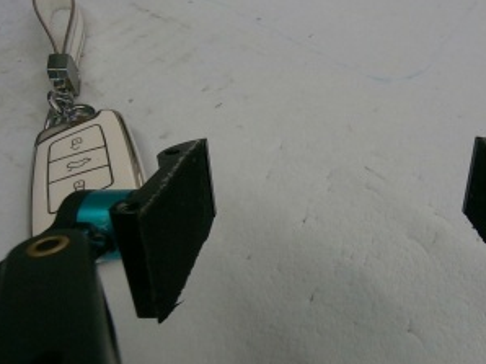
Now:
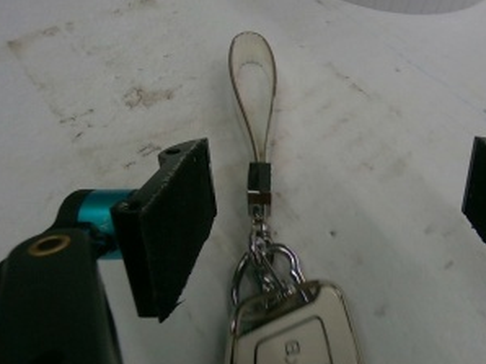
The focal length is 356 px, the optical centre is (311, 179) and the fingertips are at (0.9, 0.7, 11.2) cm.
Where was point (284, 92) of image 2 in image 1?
[93, 24]
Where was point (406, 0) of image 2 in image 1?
out of view
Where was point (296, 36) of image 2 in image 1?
out of view
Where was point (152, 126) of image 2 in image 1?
out of view
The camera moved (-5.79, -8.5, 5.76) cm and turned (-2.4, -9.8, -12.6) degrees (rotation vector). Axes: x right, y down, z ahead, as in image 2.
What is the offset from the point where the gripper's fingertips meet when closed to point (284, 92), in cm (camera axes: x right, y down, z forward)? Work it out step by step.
Same point in image 1: (93, 24)
Lens distortion: small
Corrected for the turn = (93, 24) rotated by (2.4, 9.8, 12.6) degrees = (203, -17)
Shift in y = -17 - 92 = -109 px
Pixels from centre = -17 - 179 = -196 px
Depth = (focal length * move down - pixels from centre * move ahead) / shift = (356 * (-8.5) - (-196) * 5.76) / (-109) = (-3026 - (-1128.96)) / (-109) = -1897.04 / (-109) = 17.4 cm
Right of the camera = (x - centre x) * depth / focal length = (284 - 311) * 17.4 / 356 = -1.3 cm
Down from the camera = (y - centre y) * depth / focal length = (92 - 179) * 17.4 / 356 = -4.3 cm
From the fingertips = (right, down, depth) - fingertips = (-1.3, -4.3, 17.4) - (0.9, 0.7, 11.2) = (-2.2, -5.0, 6.2) cm
Would closing now pinch that exact spot? no
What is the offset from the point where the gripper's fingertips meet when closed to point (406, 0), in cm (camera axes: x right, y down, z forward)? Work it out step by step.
Same point in image 1: out of view, so can't triangulate
Depth ≈ 21.2 cm
Right of the camera = (x - centre x) * depth / focal length = (406 - 311) * 21.2 / 356 = 5.7 cm
Down from the camera = (y - centre y) * depth / focal length = (0 - 179) * 21.2 / 356 = -10.7 cm
From the fingertips = (right, down, depth) - fingertips = (5.7, -10.7, 21.2) - (0.9, 0.7, 11.2) = (4.8, -11.4, 10.0) cm
Would closing now pinch that exact spot? no
